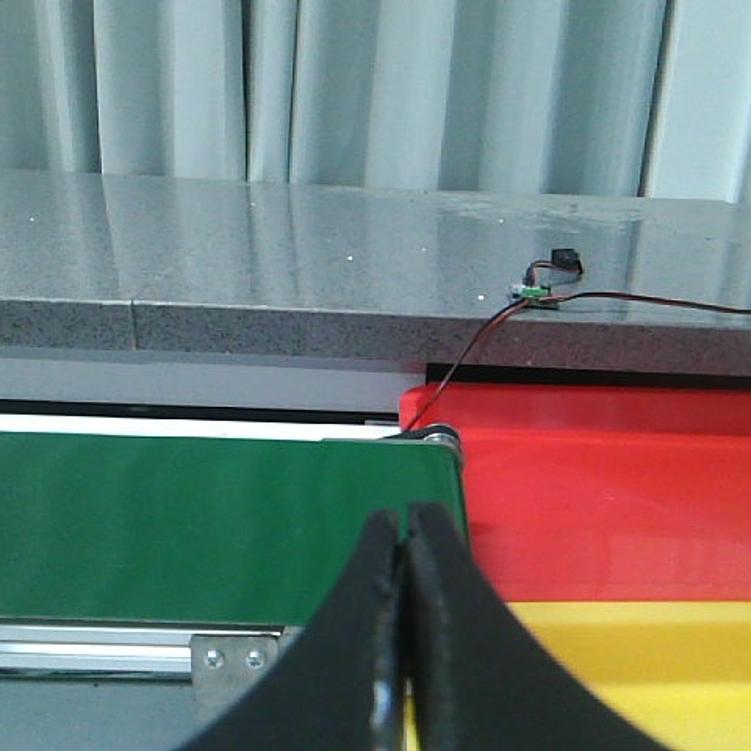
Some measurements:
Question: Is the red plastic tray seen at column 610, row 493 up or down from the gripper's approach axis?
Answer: down

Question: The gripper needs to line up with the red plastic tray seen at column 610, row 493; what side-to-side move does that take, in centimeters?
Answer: right 13.7

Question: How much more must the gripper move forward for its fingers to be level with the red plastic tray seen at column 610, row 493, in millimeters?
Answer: 358

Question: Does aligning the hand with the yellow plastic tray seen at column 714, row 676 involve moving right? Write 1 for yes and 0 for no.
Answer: 1

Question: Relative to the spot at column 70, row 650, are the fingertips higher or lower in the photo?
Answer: higher

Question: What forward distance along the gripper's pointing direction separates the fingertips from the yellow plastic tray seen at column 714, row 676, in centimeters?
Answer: 18.8

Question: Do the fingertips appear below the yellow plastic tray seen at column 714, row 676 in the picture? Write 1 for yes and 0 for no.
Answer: 0

